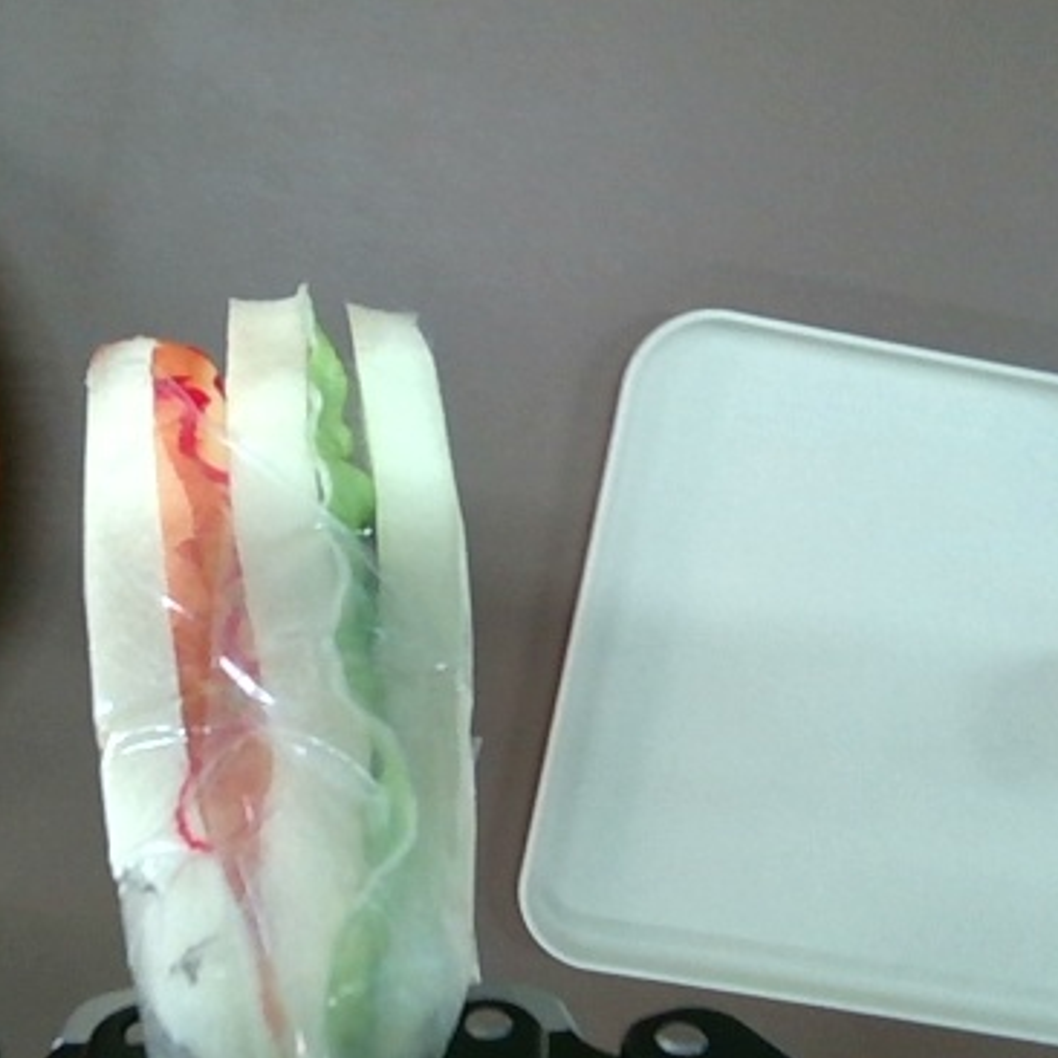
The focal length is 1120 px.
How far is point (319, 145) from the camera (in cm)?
41.6
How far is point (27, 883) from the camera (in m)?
0.456
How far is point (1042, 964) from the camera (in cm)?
46.1
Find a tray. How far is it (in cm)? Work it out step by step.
Position in the image: (845, 779)
Endpoints: (910, 1017), (1015, 370)
Apparent span = √((1015 − 910)² + (1017 − 370)²) = 655 px
True span ≈ 26.8 cm
Depth = focal length × true span ÷ apparent span = 1120 × 26.8 ÷ 655 = 45.8 cm
